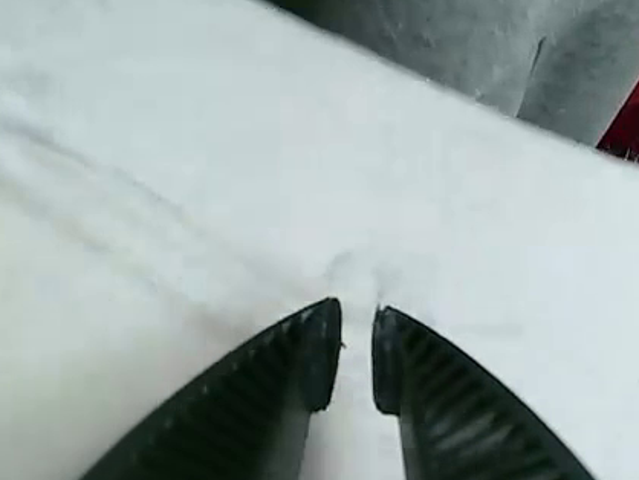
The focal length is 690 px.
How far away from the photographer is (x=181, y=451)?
0.093m

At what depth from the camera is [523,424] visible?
95 millimetres

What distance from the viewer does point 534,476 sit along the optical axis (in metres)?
0.086

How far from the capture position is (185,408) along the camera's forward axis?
0.102m

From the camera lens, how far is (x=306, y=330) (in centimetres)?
12.2

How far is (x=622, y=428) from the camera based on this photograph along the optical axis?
18.0 cm
